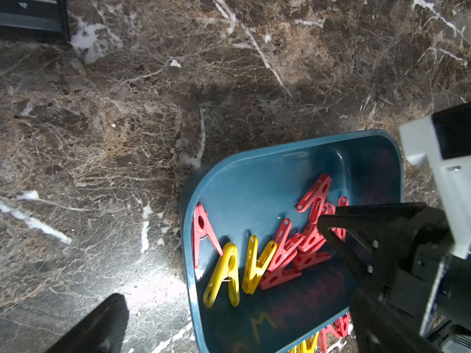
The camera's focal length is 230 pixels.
> Is the shallow teal plastic storage box at (250, 189) horizontally offset to the right of the gripper? Return JSON.
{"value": true}
> Is the shallow teal plastic storage box at (250, 189) down or up from the yellow clothespin at (227, 265) as it appears in the image? Return JSON.
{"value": "up"}
> So in this frame, is the red clothespin at (201, 229) off to the left or the right of the gripper? Return JSON.
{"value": "left"}
